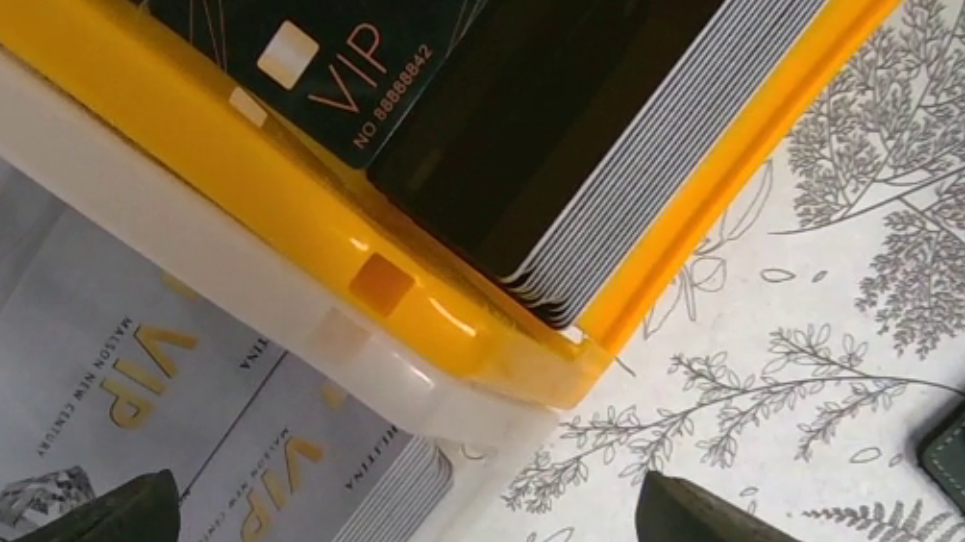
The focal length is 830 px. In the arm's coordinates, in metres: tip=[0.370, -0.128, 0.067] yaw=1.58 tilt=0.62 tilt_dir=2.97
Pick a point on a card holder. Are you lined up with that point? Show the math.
Card holder: at (950, 460)
Where the gripper would land if it went straight down: (410, 488)
Gap right in the image ≈ 0.151 m
Gap up in the image ≈ -0.018 m, ignoring height (the point only appears above the landing spot because of the viewpoint)
Image right, in the arm's axes = (cos(yaw), sin(yaw)) = (cos(1.58), sin(1.58)) = (-0.009, 1.000)
Image up, in the arm's axes = (-sin(yaw), cos(yaw)) = (-1.000, -0.009)
Move = gap right · image right + gap up · image up = 0.151 · (-0.009, 1.000) + (-0.018) · (-1.000, -0.009) = (0.017, 0.151) m
Target = tip + move = (0.370, -0.128) + (0.017, 0.151) = (0.387, 0.023) m
Distance to move = √(0.017² + 0.151²) = 0.152 m
Lined up (within 0.02 m)? 0.152 ≥ 0.02, so no
